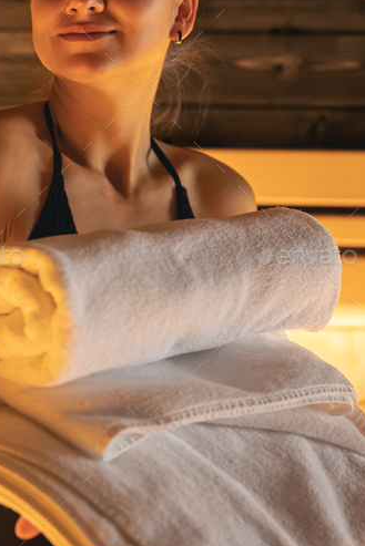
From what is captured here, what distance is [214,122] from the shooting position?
1932 millimetres

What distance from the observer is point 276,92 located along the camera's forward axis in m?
1.92

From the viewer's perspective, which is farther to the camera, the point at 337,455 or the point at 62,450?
the point at 337,455

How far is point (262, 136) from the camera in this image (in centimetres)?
194

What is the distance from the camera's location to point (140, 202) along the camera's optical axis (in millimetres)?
1030

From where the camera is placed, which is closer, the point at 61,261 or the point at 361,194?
the point at 61,261

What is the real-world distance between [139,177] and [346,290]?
2.97ft

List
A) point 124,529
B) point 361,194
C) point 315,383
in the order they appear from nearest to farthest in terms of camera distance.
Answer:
point 124,529 → point 315,383 → point 361,194

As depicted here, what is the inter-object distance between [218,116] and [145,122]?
915 mm

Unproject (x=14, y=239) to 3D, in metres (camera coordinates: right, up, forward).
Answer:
(-0.20, 0.04, 0.86)

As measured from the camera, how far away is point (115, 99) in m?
0.94

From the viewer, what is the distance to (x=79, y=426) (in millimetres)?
545

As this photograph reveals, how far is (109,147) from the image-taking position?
39.5 inches

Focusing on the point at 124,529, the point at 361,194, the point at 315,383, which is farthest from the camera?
the point at 361,194

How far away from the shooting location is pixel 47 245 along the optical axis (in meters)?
0.57

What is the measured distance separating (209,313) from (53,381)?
16 centimetres

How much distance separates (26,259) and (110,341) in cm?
9

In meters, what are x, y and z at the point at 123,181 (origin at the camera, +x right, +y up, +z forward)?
(-0.08, 0.13, 1.02)

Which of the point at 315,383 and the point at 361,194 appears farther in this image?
the point at 361,194

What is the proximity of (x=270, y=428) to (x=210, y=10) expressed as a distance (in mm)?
1440

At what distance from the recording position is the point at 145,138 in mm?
1077

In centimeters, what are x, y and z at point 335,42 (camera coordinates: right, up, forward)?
(39, 59, 190)

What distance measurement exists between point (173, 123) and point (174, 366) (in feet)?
4.17
